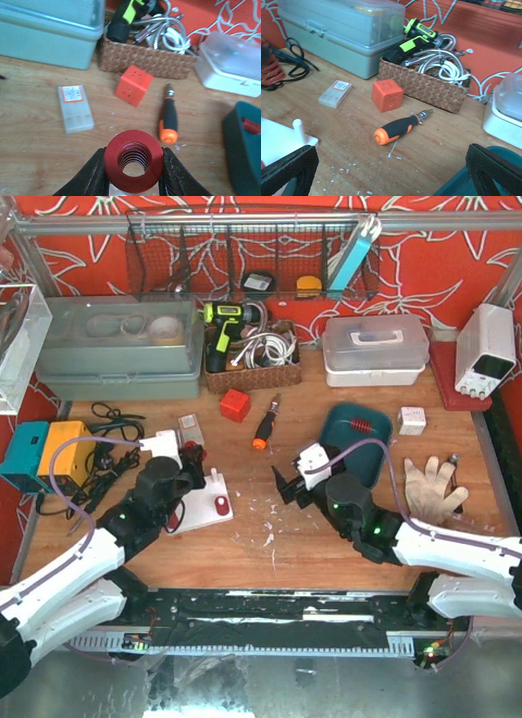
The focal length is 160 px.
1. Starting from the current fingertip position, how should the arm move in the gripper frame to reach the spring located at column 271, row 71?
15.1cm to the left, 1.4cm up and 11.5cm forward
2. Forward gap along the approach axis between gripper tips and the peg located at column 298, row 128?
~13.0cm
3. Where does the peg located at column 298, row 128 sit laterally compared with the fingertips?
15.2cm to the left
